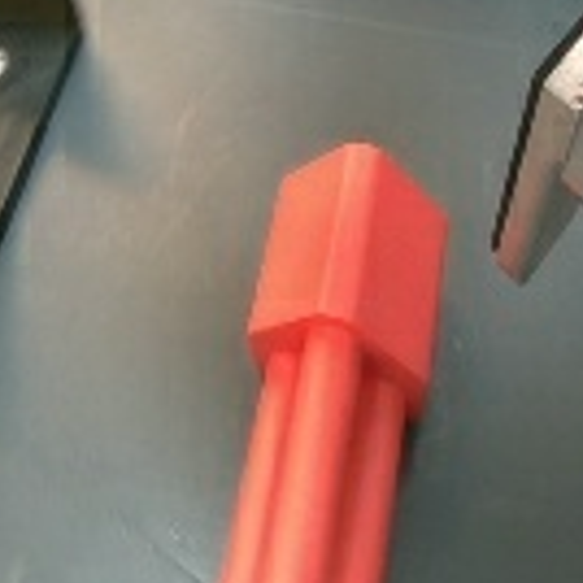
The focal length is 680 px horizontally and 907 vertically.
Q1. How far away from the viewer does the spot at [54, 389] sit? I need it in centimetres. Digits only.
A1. 22.3

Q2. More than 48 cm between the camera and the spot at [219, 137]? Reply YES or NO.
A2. NO.

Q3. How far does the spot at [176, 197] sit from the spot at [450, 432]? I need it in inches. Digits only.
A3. 4.5

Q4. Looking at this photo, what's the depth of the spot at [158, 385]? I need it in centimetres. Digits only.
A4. 22.2

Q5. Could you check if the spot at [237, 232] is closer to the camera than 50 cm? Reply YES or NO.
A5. YES.

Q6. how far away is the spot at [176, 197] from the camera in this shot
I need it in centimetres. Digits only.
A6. 24.9

